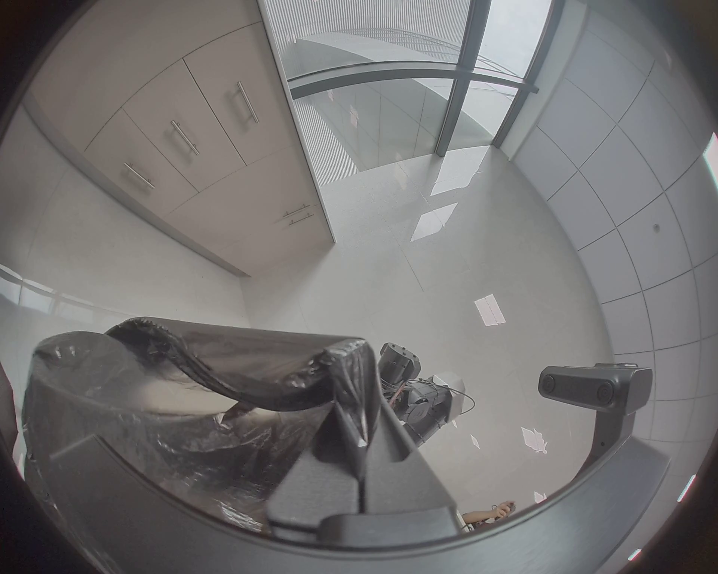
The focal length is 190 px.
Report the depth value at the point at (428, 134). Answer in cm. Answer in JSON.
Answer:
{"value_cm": 133.7}
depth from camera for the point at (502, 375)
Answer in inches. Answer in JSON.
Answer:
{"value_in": 41.8}
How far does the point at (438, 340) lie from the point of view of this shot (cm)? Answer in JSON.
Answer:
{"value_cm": 115.5}
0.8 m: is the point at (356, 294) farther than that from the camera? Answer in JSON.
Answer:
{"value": true}
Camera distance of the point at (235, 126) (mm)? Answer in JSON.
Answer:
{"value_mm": 440}
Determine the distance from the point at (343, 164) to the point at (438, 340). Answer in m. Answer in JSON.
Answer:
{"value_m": 1.462}
